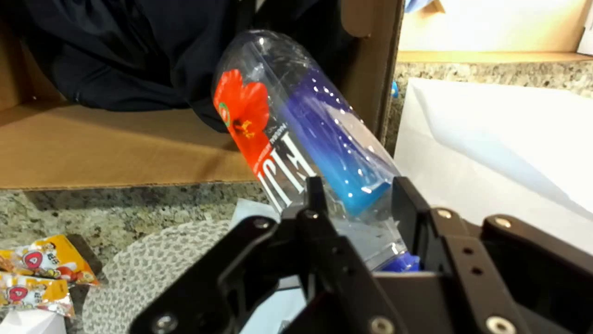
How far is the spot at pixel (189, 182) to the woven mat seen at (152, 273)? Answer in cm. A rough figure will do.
I'd say 28 cm.

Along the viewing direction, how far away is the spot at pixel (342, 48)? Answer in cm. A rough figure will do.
Approximately 30 cm.

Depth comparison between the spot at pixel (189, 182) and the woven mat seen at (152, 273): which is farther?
The woven mat seen at (152, 273) is the farther one.

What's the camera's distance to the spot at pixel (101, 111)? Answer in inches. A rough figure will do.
16 in, roughly.

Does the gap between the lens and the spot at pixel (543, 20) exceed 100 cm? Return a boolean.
False

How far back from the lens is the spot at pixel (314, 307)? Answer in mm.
The spot at pixel (314, 307) sits about 86 mm away.

